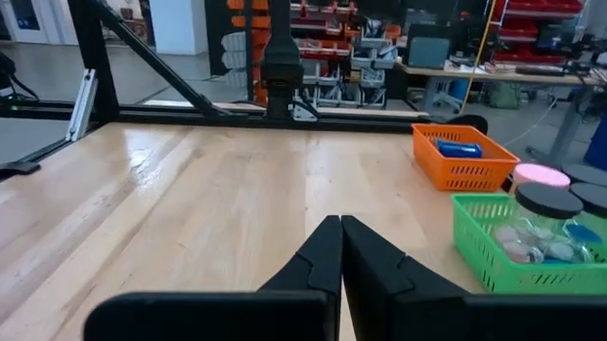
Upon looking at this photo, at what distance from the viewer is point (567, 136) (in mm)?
2180

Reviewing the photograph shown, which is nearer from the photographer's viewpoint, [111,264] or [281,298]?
[281,298]

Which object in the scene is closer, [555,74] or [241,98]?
[555,74]

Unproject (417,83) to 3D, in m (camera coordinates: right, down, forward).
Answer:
(1.067, -0.811, 2.949)

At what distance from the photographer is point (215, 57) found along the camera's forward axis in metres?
3.563

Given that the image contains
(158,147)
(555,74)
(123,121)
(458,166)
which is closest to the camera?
(458,166)

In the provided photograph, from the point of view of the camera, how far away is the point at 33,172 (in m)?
0.476

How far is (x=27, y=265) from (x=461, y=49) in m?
2.790

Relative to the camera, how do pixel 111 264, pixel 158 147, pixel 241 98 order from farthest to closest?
pixel 241 98
pixel 158 147
pixel 111 264

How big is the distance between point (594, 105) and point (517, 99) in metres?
1.052

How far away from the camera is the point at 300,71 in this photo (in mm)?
638

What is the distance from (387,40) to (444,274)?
6.710 ft

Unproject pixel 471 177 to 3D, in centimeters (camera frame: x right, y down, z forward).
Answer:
(23.9, 1.0, 44.6)

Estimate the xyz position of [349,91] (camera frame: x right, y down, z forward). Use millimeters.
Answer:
(324, -557, 2240)

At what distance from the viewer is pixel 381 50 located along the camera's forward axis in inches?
82.03

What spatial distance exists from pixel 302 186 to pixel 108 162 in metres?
0.319

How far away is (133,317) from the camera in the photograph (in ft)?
0.118

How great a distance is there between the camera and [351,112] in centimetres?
74.6

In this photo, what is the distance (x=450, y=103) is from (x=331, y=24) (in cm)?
158.6

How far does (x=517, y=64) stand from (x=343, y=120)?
6.766ft

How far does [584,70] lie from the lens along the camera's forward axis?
2.009 m

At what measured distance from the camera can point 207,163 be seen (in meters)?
0.522

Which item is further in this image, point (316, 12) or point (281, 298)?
point (316, 12)
